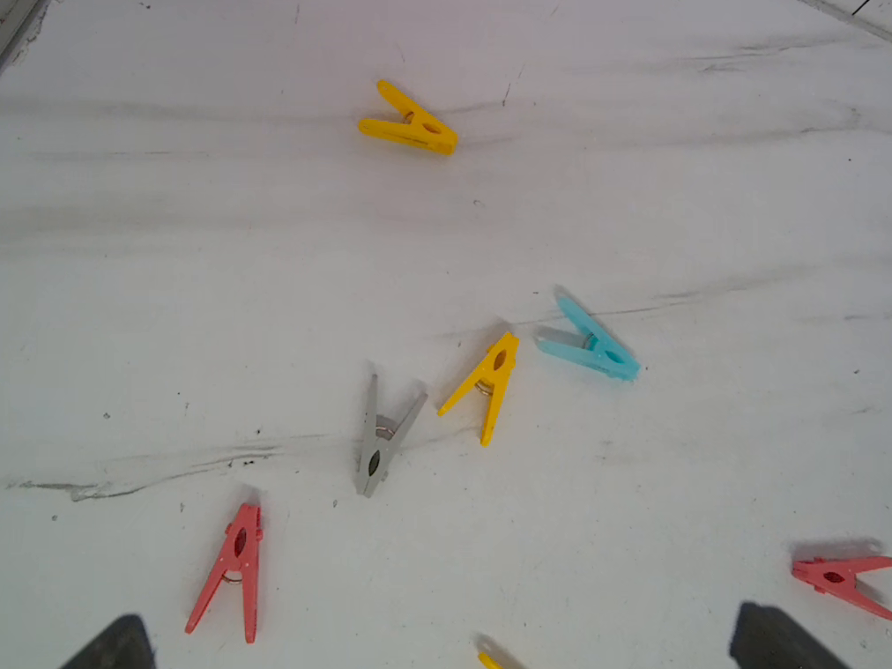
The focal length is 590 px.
Operator: How does the arm need to move the fingertips, in the gripper frame, to reach the yellow clip at column 423, row 132?
Robot: left: 0.1 centimeters / up: 1.4 centimeters / forward: 28.0 centimeters
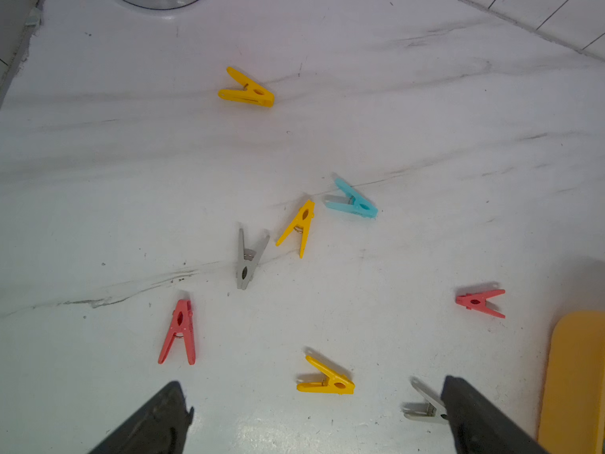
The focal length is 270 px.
Operator: How does the arm need to move the fingertips, in the gripper frame, to reach the yellow clothespin at column 254, row 94?
Robot: left: 5.4 centimeters / up: 8.8 centimeters / forward: 24.9 centimeters
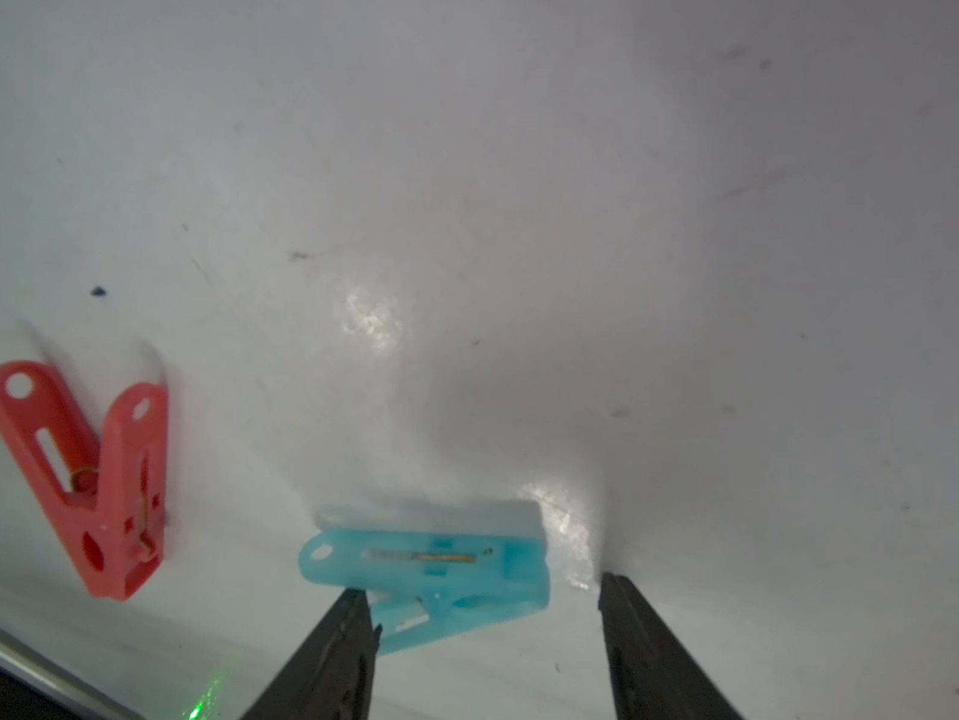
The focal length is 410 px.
Operator: How does the arm need to move the fingertips, in the gripper frame, to reach the red clothespin at column 105, row 507?
Robot: left: 7.8 centimeters / up: 2.3 centimeters / forward: 0.2 centimeters
